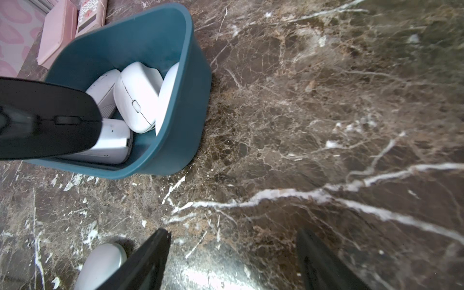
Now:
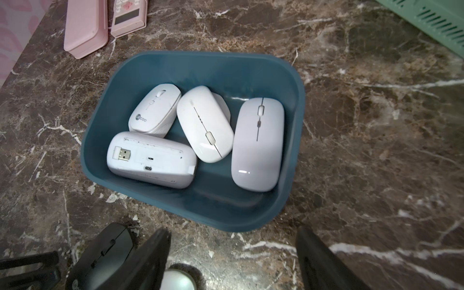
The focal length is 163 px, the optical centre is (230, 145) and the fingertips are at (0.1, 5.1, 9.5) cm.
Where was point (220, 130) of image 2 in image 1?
[146, 97]
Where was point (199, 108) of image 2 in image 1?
[126, 80]
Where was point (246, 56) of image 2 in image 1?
[149, 11]
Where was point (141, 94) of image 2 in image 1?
[87, 83]
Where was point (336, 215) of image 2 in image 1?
[260, 161]
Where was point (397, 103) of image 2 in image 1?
[323, 29]
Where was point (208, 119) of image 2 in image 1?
[134, 88]
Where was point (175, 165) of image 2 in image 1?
[107, 140]
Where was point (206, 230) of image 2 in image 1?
[140, 201]
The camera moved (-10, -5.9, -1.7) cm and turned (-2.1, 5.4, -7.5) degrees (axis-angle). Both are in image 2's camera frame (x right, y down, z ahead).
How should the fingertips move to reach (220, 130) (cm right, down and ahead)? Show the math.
Same point in image 1: (146, 97)
Lens distortion: small
Corrected for the turn = (146, 97) rotated by (2.1, -5.4, 7.5) degrees = (132, 75)
Parallax in x = 132 - 220 = -88 px
Pixels from centre = 132 - 230 = -98 px
Depth = (focal length * move right - pixels from centre * move ahead) / parallax = (163 * (-10) - (-98) * (-1.7)) / (-88) = (-1630 - 166.6) / (-88) = -1796.6 / (-88) = 20.4 cm
Right of the camera = (x - centre x) * depth / focal length = (220 - 230) * 20.4 / 163 = -1.3 cm
Down from the camera = (y - centre y) * depth / focal length = (130 - 145) * 20.4 / 163 = -1.9 cm
From the fingertips = (right, down, depth) - fingertips = (-1.3, -1.9, 20.4) - (0.1, 5.1, 9.5) = (-1.4, -7.0, 10.9) cm
Would the fingertips close on that exact spot? no
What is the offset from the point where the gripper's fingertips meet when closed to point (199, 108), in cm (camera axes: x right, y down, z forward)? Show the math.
Same point in image 1: (126, 80)
Lens distortion: small
Corrected for the turn = (126, 80) rotated by (2.1, -5.4, 7.5) degrees = (112, 53)
Parallax in x = 112 - 199 = -87 px
Pixels from centre = 112 - 230 = -118 px
Depth = (focal length * move right - pixels from centre * move ahead) / parallax = (163 * (-10) - (-118) * (-1.7)) / (-87) = (-1630 - 200.6) / (-87) = -1830.6 / (-87) = 21.0 cm
Right of the camera ~ -3.9 cm
Down from the camera ~ -4.5 cm
From the fingertips = (right, down, depth) - fingertips = (-3.9, -4.5, 21.0) - (0.1, 5.1, 9.5) = (-4.0, -9.6, 11.5) cm
Would the fingertips close on that exact spot? no
